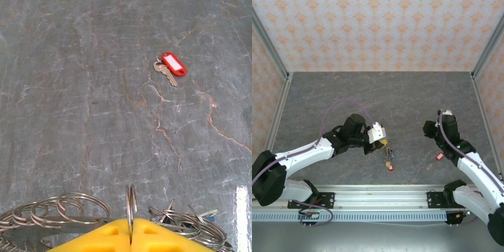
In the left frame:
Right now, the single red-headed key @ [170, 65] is 0.29 meters from the gripper tips.
